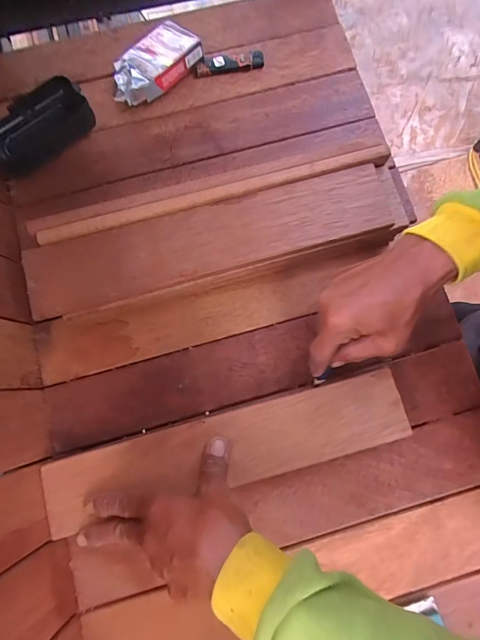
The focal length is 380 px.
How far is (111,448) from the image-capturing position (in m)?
0.34

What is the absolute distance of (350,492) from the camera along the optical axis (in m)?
0.36

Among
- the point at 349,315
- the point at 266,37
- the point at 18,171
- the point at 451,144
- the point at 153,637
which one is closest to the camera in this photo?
the point at 349,315

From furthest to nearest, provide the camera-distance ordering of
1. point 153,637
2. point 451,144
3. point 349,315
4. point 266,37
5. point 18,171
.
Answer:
point 451,144
point 266,37
point 18,171
point 153,637
point 349,315

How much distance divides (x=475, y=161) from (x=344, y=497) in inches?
55.57

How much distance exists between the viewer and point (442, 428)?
0.37 meters

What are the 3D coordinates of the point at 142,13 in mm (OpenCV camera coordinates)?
(-117, -366, 454)

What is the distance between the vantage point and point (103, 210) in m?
0.34

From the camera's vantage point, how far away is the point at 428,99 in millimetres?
1424

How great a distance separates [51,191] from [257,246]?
24.2 centimetres

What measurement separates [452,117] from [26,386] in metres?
1.67

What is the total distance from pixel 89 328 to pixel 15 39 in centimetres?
36.2

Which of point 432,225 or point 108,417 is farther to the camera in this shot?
point 108,417

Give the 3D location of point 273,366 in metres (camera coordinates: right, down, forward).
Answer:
(0.033, 0.047, 0.381)

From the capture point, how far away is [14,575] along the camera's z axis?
286 millimetres

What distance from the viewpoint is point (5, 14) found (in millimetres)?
462

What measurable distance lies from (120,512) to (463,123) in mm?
1705

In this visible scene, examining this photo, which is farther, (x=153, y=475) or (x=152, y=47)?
(x=152, y=47)

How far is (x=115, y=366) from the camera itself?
0.38 meters

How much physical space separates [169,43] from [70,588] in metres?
0.55

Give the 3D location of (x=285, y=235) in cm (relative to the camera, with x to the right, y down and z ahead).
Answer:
(4.1, -7.7, 34.7)

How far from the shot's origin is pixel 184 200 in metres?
0.35
